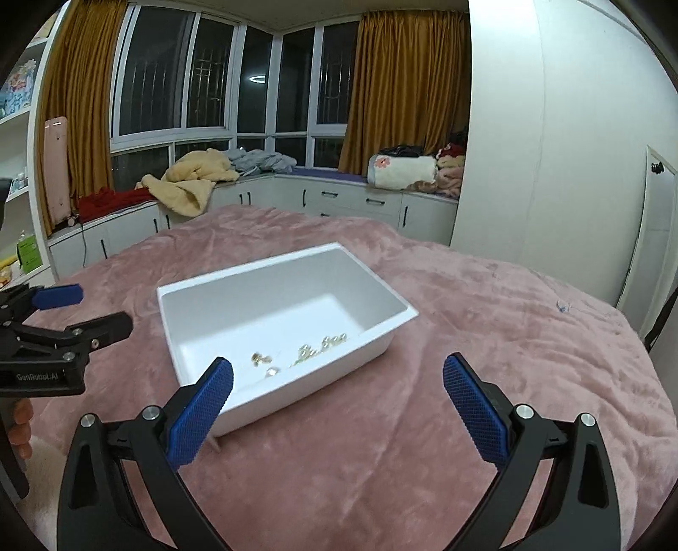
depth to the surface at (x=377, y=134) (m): 1.9
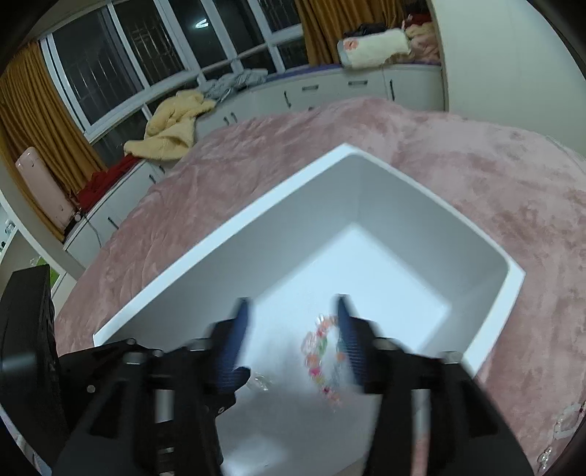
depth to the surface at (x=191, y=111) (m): 1.2
